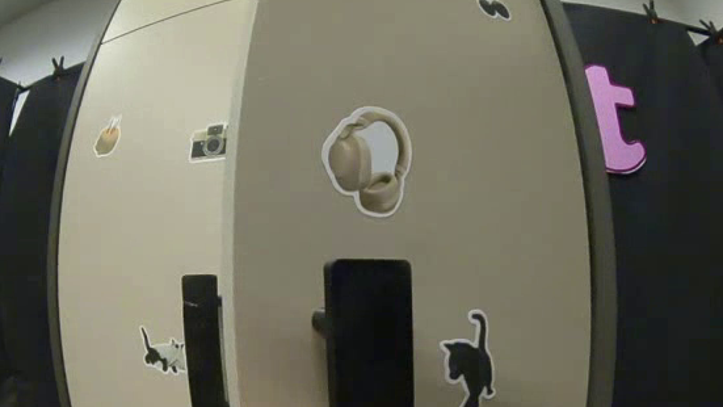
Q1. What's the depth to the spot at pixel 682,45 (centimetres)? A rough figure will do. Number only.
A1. 57

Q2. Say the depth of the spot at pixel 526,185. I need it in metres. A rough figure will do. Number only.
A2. 0.18

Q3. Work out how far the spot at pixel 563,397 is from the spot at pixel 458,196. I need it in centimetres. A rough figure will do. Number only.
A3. 12

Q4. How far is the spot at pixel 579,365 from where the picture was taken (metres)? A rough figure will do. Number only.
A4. 0.17

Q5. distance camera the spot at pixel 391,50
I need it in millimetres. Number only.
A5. 163

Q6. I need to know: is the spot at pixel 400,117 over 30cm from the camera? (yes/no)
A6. No

